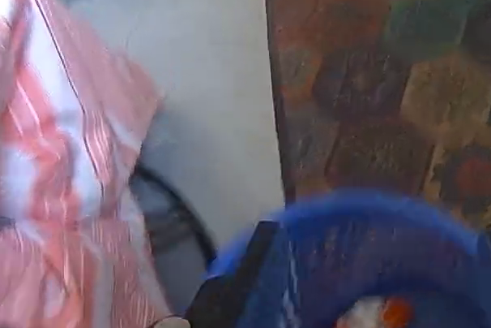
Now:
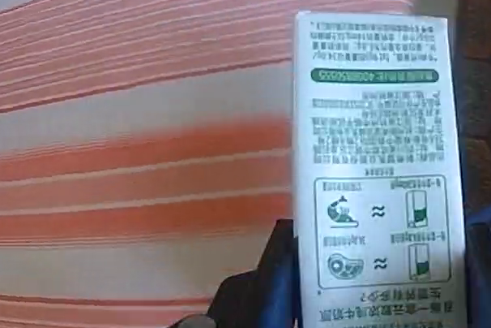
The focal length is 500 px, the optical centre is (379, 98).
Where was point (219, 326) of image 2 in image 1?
on the gripper
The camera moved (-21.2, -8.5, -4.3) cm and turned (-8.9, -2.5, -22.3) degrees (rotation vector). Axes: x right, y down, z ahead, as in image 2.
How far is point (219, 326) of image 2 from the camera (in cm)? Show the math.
In image 1: it moves with the camera, so can't triangulate
Depth ~ 7.9 cm
